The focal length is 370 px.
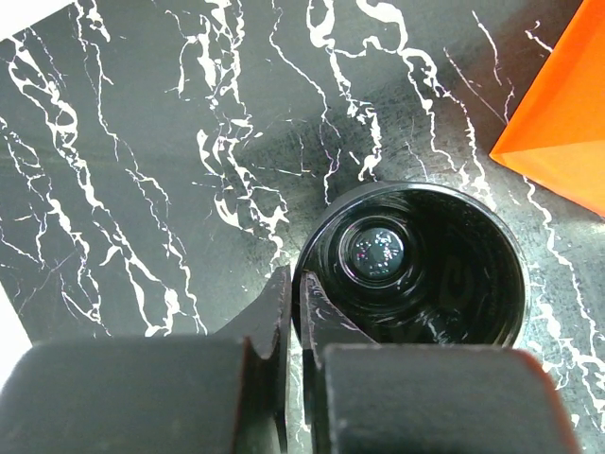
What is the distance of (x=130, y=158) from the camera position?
292mm

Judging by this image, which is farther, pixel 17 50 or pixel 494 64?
pixel 17 50

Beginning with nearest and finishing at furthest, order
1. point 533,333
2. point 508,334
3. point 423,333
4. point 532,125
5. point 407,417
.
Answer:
point 407,417 < point 508,334 < point 423,333 < point 532,125 < point 533,333

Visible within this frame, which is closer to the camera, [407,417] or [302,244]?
[407,417]

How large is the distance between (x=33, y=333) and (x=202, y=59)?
0.914 ft

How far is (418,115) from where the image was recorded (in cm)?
26.6

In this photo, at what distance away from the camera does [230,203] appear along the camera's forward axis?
0.289 m

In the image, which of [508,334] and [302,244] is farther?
[302,244]

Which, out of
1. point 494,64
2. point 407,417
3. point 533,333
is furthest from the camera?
point 533,333

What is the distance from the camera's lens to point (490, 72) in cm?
25.6

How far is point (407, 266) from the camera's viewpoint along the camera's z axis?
0.238 metres

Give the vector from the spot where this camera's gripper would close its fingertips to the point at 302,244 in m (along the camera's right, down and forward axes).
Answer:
(0.000, -0.008, 0.139)

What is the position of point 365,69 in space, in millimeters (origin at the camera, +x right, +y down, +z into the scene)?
(44, -116, 265)

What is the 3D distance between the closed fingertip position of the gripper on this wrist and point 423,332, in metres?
0.079

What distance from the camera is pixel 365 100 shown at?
0.268m

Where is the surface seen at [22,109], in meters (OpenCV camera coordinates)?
(-0.228, -0.098, 0.295)

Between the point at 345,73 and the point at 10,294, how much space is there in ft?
1.112

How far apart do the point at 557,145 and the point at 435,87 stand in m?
0.106

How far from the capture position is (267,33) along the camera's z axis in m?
0.268

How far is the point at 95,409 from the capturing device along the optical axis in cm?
3.0

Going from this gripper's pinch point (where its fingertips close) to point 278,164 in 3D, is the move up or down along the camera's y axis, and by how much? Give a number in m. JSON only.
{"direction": "up", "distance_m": 0.070}

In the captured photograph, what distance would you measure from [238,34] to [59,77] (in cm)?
14.8

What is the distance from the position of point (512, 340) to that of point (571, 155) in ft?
0.344

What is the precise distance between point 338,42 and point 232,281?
0.198m

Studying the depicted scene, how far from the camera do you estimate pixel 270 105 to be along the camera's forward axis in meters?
0.275

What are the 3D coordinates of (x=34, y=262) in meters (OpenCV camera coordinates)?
(-0.232, 0.028, 0.314)

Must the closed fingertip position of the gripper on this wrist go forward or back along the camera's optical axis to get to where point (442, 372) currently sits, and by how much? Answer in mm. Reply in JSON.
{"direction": "back", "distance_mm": 117}
